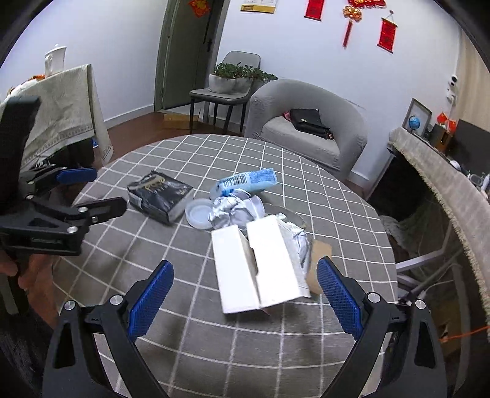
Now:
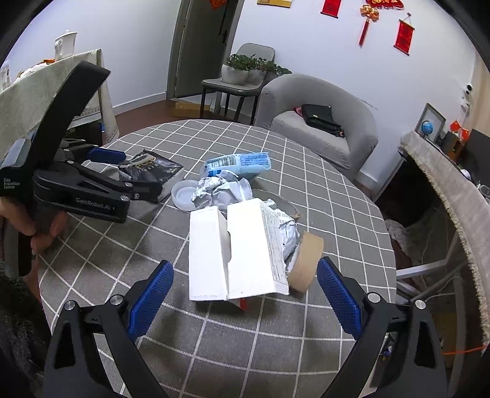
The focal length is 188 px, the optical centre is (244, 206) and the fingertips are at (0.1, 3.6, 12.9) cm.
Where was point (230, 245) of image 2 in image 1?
[255, 260]
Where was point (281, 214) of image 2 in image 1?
[292, 226]
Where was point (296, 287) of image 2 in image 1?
[312, 290]
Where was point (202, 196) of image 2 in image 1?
[221, 216]
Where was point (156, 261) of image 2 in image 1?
[181, 280]
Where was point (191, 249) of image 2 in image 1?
[219, 268]
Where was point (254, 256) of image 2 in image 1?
[279, 268]
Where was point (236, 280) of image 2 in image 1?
[265, 291]
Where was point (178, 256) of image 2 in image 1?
[202, 273]
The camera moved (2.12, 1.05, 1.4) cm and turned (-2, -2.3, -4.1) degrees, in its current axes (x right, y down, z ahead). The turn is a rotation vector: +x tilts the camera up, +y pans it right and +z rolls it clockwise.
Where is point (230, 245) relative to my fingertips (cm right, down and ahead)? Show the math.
Match in image 1: (255, 260)
Lens distortion: small
Corrected for the turn = (255, 260) rotated by (2, 2.3, 4.1) degrees = (259, 254)
Parallax in x = 259 - 230 = 29 px
Pixels from centre = 259 - 244 = 15 px
Depth = (focal length * move right - pixels from centre * move ahead) / parallax = (188 * 2.12 - 15 * 1.4) / 29 = (398.56 - 21) / 29 = 377.56 / 29 = 13.0 cm
Right of the camera = (x - centre x) * depth / focal length = (230 - 244) * 13.0 / 188 = -1.0 cm
Down from the camera = (y - centre y) * depth / focal length = (245 - 206) * 13.0 / 188 = 2.7 cm
From the fingertips = (right, down, depth) - fingertips = (-1.0, 2.7, 13.0) - (0.1, 3.6, 12.9) = (-1.1, -0.9, 0.1) cm
Between the fingers? yes
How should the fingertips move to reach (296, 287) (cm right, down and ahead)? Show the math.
Match in image 1: (312, 290)
Lens distortion: too large to triangulate
Depth: about 14.1 cm
Right of the camera: about 4.3 cm
Down from the camera: about 6.7 cm
From the fingertips = (right, down, depth) - fingertips = (4.3, 6.7, 14.1) - (0.1, 3.6, 12.9) = (4.2, 3.1, 1.2) cm
Between the fingers? no
